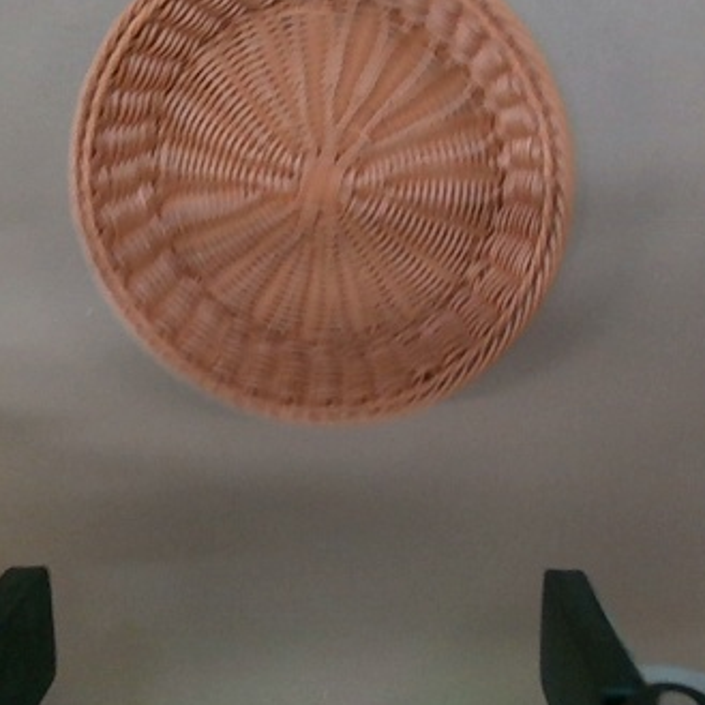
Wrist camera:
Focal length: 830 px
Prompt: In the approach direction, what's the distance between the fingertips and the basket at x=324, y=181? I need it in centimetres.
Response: Something like 38.4 cm.

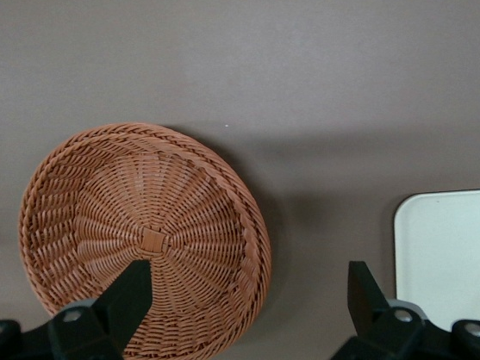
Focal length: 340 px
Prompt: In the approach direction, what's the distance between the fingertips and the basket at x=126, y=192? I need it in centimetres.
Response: Something like 24.5 cm.

